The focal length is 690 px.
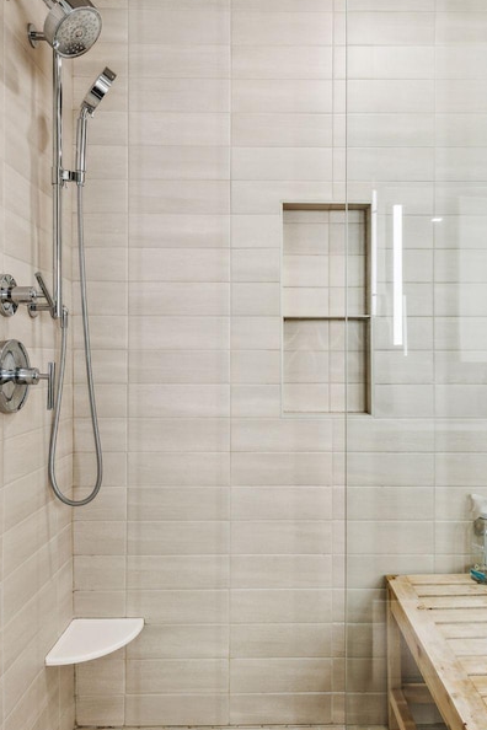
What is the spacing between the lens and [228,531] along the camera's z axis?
221 cm

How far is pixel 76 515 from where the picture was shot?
7.33 ft

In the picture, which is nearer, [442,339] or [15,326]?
[442,339]

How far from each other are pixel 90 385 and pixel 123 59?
1.06 m

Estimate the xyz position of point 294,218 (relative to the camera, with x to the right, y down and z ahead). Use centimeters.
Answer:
(17, -49, 228)

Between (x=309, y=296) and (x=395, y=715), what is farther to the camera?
(x=309, y=296)

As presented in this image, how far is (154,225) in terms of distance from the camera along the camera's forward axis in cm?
221

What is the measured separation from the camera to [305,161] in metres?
2.19

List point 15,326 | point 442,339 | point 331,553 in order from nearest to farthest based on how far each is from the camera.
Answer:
point 442,339 < point 15,326 < point 331,553

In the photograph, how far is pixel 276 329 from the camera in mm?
2203

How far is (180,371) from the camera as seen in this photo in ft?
7.27

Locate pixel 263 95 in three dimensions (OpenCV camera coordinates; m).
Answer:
(0.07, -0.86, 2.19)

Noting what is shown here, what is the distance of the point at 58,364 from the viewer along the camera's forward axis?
2.06 m

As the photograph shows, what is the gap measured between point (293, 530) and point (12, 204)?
4.16ft

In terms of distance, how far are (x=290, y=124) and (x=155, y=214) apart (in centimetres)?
52

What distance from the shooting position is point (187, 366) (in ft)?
7.28

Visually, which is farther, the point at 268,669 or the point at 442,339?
the point at 268,669

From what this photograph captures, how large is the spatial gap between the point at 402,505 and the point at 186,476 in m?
1.23

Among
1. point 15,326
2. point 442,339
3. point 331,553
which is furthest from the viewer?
point 331,553

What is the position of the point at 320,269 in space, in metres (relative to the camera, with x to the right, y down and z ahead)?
(0.26, -0.32, 2.27)

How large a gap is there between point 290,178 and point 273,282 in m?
0.33

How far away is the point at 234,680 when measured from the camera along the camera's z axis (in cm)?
222

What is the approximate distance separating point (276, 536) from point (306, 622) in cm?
29
